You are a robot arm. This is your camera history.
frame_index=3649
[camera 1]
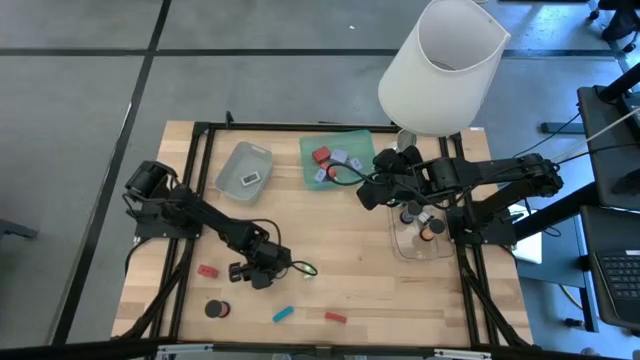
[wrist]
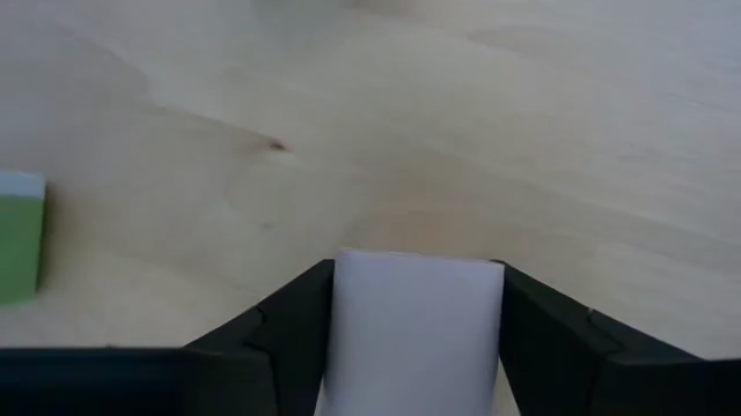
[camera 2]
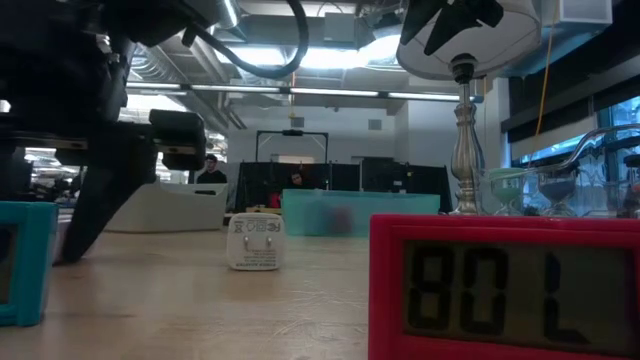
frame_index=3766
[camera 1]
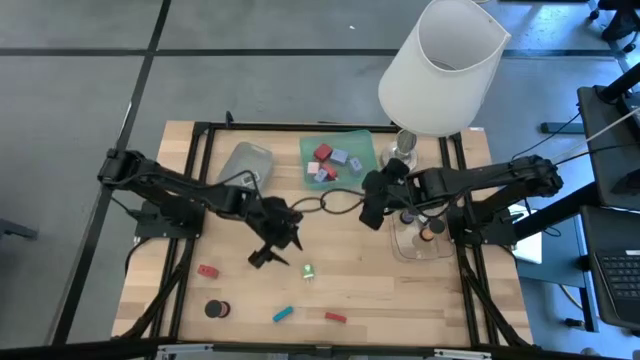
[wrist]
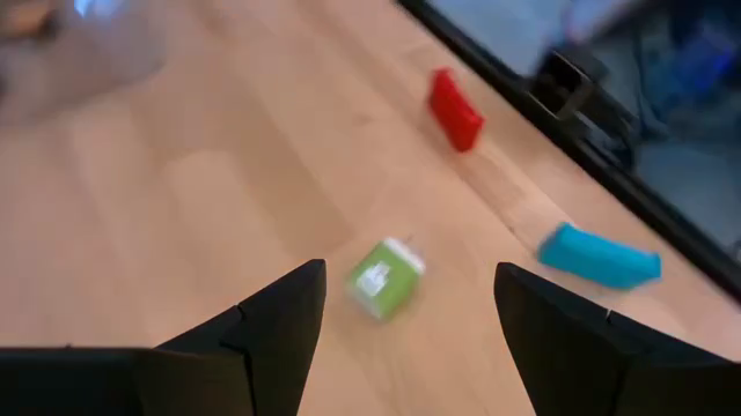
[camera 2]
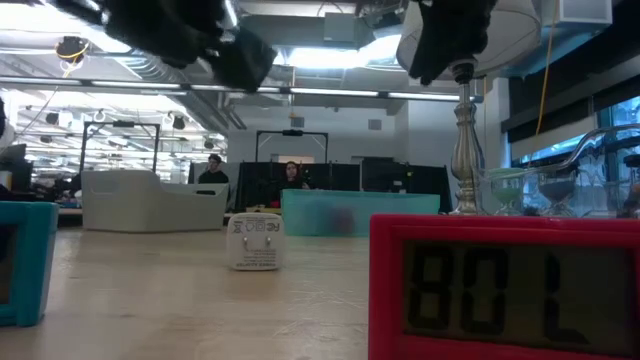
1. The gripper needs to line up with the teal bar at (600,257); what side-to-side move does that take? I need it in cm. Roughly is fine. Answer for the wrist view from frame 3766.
right 13
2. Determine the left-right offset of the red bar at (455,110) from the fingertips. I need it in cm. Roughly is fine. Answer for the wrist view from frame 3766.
right 5
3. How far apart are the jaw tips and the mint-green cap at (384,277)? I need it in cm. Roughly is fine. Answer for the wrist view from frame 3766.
11
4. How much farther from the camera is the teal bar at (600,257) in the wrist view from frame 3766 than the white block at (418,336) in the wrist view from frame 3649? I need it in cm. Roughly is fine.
15
